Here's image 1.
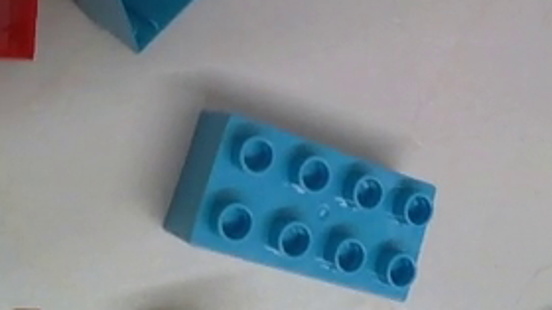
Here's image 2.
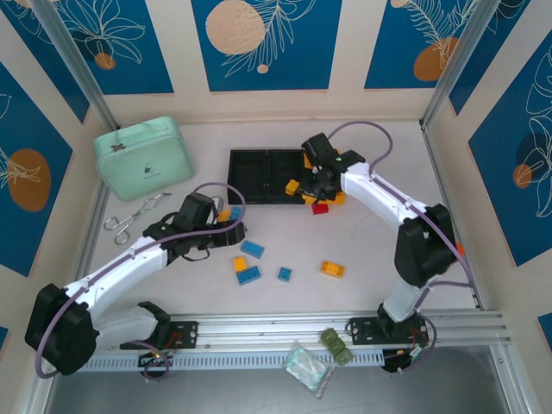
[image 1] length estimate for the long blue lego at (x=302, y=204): 2.6 inches
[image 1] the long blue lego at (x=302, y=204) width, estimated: 1.2 inches
